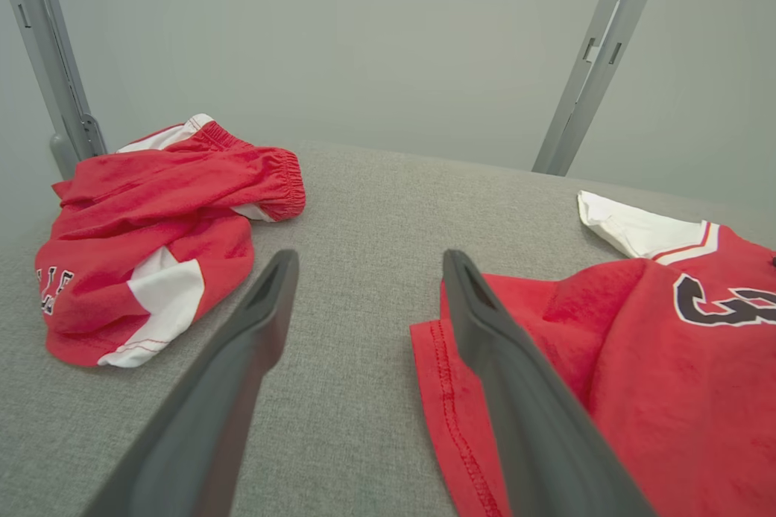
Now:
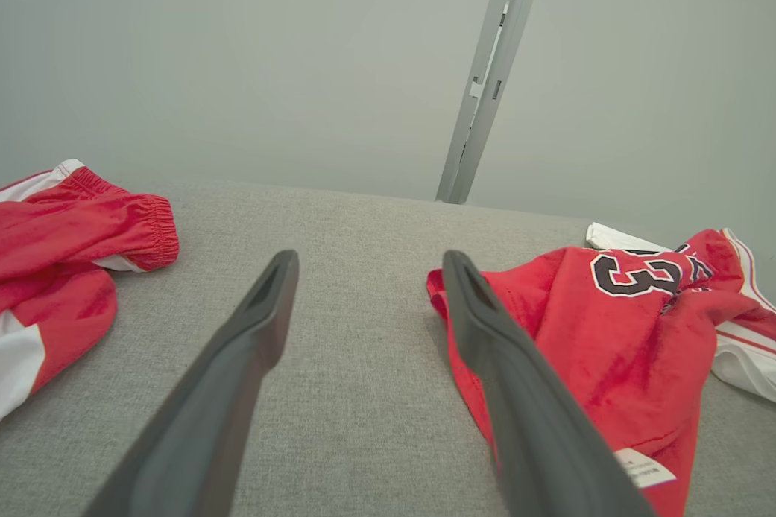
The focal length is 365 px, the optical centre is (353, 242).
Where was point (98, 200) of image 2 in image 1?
[231, 152]
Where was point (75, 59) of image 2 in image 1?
[185, 23]
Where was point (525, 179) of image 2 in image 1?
[638, 155]
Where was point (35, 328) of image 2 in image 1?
[194, 262]
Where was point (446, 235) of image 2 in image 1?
[564, 206]
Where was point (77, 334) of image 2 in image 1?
[227, 273]
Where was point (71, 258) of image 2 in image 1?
[215, 203]
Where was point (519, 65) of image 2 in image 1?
[646, 25]
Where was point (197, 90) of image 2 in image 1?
[296, 53]
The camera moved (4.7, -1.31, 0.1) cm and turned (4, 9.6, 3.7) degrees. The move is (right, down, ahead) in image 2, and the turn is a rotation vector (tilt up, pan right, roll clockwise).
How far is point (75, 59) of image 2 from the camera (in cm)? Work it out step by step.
Same point in image 1: (185, 23)
Lens distortion: too large to triangulate
Estimated depth ≈ 61.0 cm
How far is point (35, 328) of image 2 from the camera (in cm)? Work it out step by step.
Same point in image 1: (194, 262)
Lens distortion: too large to triangulate
Estimated depth ≈ 18.9 cm
